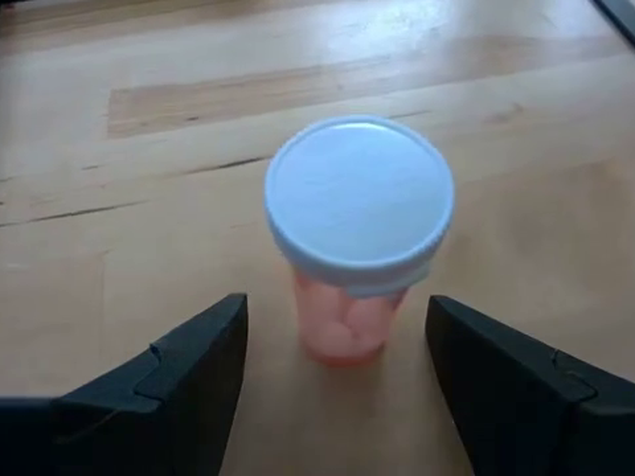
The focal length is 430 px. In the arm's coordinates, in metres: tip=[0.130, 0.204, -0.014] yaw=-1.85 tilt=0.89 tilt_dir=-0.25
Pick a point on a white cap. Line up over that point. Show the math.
White cap: pixel (357, 197)
Going straight down, the gripper lands at: (346, 316)
Error right in the picture ≈ -0.001 m
Error up in the picture ≈ -0.005 m, after correcting for the viewing angle (in raw pixels, the point is above the landing spot)
Picture right, in the arm's axes = (cos(yaw), sin(yaw)) = (cos(-1.85), sin(-1.85)) = (-0.276, -0.961)
Picture up, in the arm's axes = (-sin(yaw), cos(yaw)) = (0.961, -0.276)
Move = error right * picture right + error up * picture up = -0.001 * (-0.276, -0.961) + (-0.005) * (0.961, -0.276) = (-0.005, 0.002) m
Goal = tip + move = (0.130, 0.204) + (-0.005, 0.002) = (0.125, 0.206) m
Distance to move = sqrt((-0.005)^2 + 0.002^2) = 0.005 m
Lined up before the move (within 0.02 m)? 0.005 < 0.02, so yes
